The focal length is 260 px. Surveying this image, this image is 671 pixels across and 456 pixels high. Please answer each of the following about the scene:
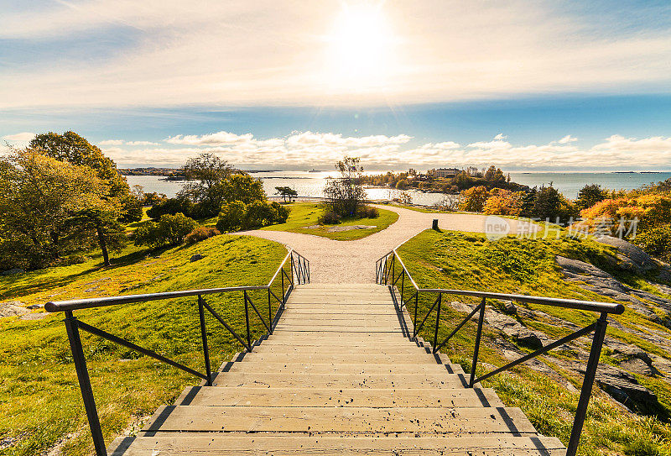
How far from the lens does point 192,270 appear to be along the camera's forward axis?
1300cm

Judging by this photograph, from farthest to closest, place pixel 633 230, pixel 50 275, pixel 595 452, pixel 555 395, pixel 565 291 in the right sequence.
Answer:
1. pixel 633 230
2. pixel 50 275
3. pixel 565 291
4. pixel 555 395
5. pixel 595 452

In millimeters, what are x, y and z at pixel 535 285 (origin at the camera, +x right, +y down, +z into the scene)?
(9185, 2657, 12000)

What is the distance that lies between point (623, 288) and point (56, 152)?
45572mm

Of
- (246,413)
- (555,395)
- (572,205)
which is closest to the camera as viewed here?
(246,413)

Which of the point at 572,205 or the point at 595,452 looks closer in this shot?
the point at 595,452

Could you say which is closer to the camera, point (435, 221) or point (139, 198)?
point (435, 221)

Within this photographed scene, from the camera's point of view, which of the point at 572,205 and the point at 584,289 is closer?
the point at 584,289

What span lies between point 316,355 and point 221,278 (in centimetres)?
758

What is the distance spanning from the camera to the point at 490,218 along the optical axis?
73.7ft

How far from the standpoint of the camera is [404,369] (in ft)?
12.0

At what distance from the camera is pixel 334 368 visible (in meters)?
3.75

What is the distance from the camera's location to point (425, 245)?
14.9m

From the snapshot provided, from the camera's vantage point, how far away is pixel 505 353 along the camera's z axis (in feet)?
20.9

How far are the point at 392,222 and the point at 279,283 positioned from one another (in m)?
15.0

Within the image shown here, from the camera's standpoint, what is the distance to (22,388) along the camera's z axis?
13.7 ft

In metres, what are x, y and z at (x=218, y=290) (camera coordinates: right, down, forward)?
(-1.62, 0.87, 3.62)

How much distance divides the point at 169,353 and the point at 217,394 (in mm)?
3741

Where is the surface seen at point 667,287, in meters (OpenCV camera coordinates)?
(18.38, 3.30, 14.48)

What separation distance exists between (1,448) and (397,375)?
4.31m

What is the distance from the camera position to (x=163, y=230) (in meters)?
21.3

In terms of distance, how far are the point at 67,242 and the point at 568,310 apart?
29.3 m

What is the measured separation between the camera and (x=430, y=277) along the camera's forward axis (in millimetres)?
10547
